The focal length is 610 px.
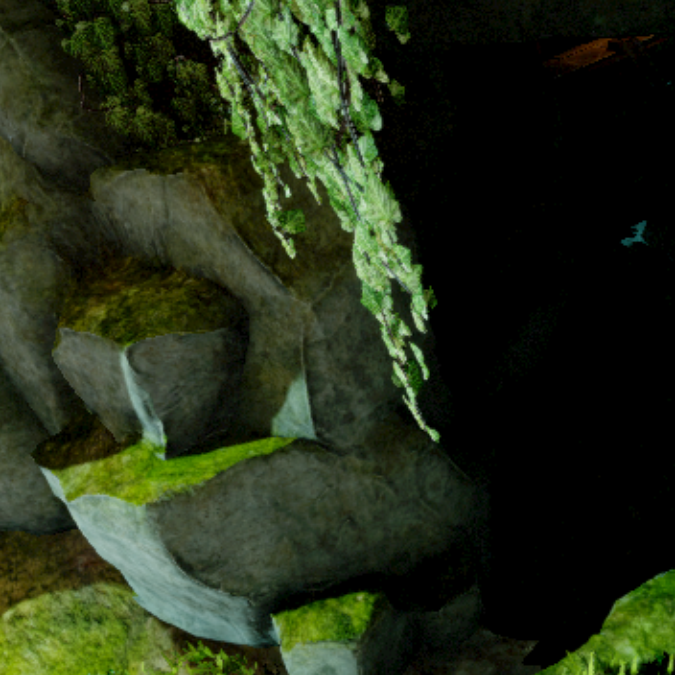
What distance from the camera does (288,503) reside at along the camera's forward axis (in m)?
5.47

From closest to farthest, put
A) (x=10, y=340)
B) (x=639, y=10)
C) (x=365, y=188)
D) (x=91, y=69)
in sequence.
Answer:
(x=365, y=188) → (x=639, y=10) → (x=91, y=69) → (x=10, y=340)

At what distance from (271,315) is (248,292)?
256 millimetres

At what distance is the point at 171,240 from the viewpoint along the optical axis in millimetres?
5538

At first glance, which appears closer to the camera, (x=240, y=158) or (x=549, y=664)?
(x=240, y=158)

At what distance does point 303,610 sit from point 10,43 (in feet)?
17.2

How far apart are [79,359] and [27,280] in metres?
0.93

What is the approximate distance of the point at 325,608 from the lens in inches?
215

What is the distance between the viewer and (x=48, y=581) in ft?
23.2

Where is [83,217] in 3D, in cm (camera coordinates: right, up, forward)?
(-218, 102, 605)

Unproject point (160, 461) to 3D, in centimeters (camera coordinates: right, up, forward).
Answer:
(-144, -108, 544)

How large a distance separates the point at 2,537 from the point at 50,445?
2.13 meters

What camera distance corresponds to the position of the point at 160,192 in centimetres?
536

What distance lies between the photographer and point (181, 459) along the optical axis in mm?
5438

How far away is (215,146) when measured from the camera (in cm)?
532

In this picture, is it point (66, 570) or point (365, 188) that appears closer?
point (365, 188)

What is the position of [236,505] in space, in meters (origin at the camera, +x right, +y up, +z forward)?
(-0.80, -1.44, 5.29)

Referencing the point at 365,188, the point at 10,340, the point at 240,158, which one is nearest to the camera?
the point at 365,188

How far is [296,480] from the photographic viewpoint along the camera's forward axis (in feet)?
17.8

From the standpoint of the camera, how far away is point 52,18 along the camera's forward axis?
563 centimetres

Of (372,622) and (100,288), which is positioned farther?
(100,288)

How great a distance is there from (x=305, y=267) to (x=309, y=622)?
3118 millimetres

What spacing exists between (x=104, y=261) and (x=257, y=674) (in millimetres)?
4268
